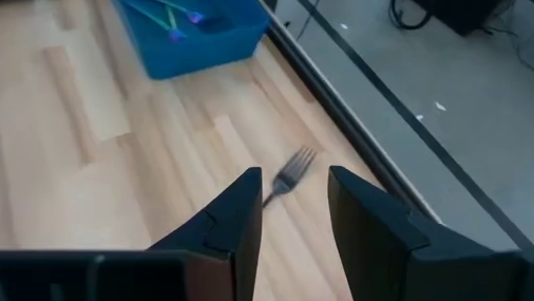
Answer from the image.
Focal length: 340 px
the dark fork at (286,180) offset above or below gripper aim (wrist camera): down 15.7 centimeters
